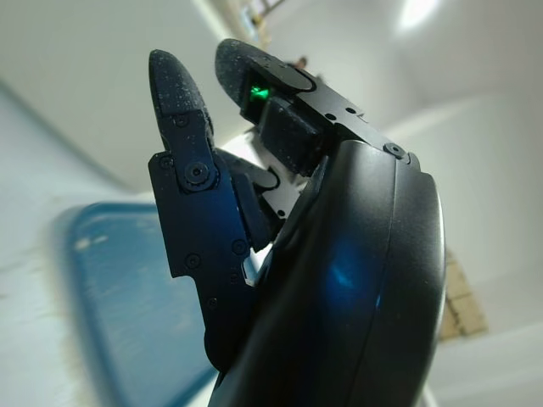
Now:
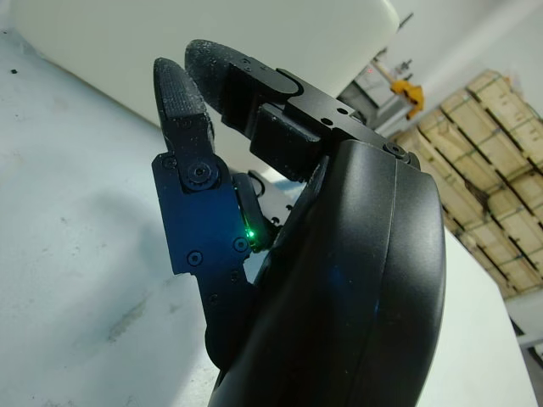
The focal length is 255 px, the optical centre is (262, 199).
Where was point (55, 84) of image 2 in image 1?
out of view
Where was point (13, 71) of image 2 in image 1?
out of view
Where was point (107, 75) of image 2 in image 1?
[11, 64]
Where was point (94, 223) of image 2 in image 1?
out of view
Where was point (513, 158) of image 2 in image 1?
hidden
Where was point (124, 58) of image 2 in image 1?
[32, 55]
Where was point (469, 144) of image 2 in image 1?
hidden
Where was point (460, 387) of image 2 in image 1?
out of view
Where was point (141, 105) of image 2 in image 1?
[38, 99]
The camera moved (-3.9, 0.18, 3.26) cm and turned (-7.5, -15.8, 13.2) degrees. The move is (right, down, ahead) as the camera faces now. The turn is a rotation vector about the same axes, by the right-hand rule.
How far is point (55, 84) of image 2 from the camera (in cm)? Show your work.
Match in image 1: out of view, so can't triangulate
Depth ≈ 16.5 cm
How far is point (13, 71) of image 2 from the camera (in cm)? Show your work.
Match in image 1: out of view, so can't triangulate
Depth ≈ 15.1 cm
